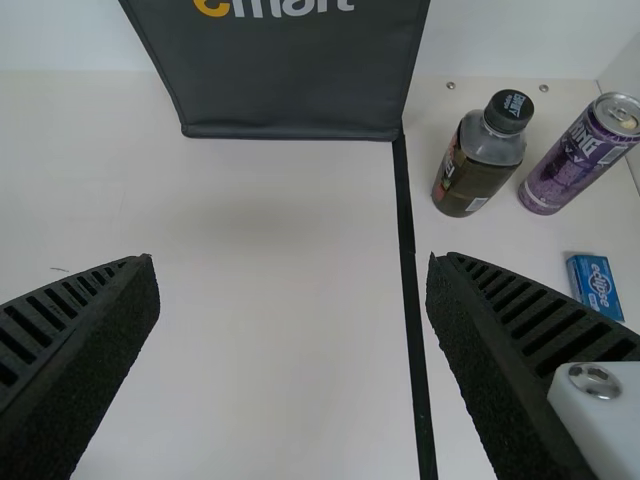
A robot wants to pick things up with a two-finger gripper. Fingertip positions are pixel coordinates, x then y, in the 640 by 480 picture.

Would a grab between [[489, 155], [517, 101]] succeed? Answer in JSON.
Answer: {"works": true}

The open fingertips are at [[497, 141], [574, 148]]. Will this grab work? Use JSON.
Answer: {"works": false, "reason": "finger_hits_object"}

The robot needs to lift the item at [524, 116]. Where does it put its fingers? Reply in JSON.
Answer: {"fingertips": [[477, 107], [527, 128]]}

